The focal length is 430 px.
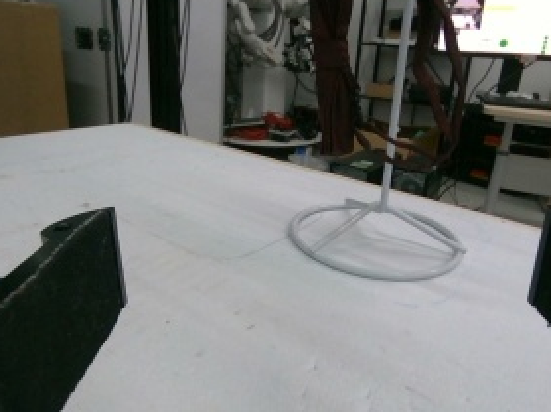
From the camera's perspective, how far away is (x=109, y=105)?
91.13 inches

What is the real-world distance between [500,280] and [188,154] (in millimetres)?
399

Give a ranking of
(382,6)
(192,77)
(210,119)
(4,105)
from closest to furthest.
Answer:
(4,105), (192,77), (210,119), (382,6)

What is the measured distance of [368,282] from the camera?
28.4 cm

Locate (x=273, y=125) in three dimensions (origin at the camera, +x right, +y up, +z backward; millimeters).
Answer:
(-14, 607, -3224)

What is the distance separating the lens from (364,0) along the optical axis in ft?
10.671

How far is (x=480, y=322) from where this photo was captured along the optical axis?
0.250 m

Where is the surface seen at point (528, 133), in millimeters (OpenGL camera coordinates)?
(1236, 358, -2072)

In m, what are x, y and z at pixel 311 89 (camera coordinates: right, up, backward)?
(0.306, 0.999, -3.678)

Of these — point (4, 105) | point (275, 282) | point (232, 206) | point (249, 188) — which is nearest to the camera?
point (275, 282)

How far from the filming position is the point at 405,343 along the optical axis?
0.227m

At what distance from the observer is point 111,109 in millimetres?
2307

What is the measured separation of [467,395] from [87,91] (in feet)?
8.351

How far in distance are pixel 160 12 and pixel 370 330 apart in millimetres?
1423

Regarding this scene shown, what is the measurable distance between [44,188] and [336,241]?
0.284 meters

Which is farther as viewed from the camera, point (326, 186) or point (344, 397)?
point (326, 186)

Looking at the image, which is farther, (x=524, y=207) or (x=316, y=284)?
(x=524, y=207)

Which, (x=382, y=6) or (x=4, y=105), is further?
(x=382, y=6)

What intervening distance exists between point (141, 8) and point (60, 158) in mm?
1201

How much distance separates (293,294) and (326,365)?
6.2cm

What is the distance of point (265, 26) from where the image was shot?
121.83 inches

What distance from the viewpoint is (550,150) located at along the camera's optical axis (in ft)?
6.555

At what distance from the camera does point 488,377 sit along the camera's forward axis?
0.206 meters
